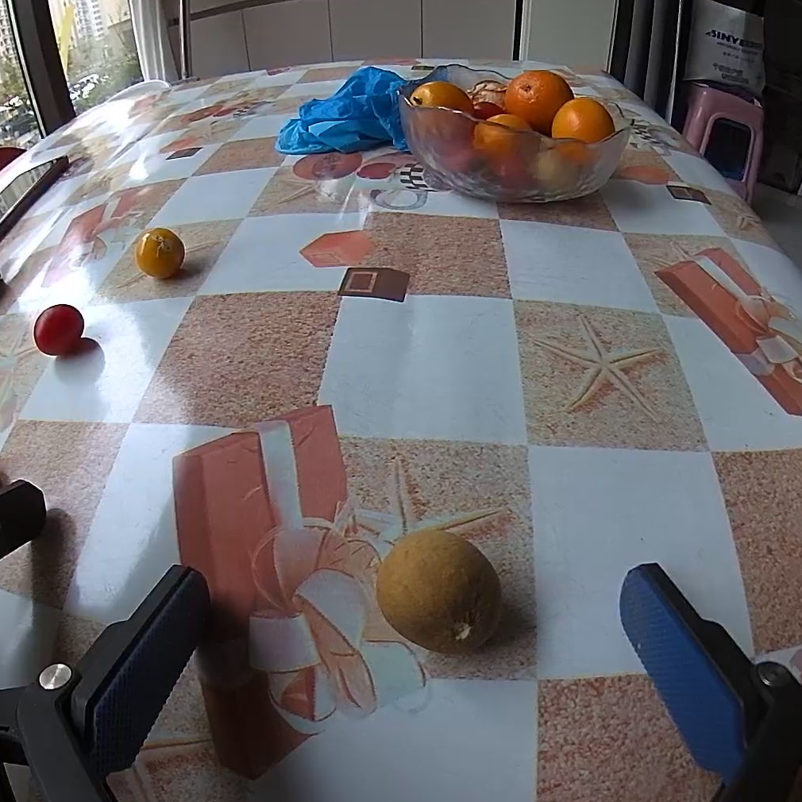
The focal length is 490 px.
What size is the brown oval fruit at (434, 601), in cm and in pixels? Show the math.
True size ~ 2.4 cm
Edge pixels: (414, 643), (465, 540)
Apparent size = sqrt((465 - 414)**2 + (643 - 540)**2) = 115 px
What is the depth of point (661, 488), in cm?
13.0
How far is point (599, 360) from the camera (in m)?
0.160
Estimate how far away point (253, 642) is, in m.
0.106
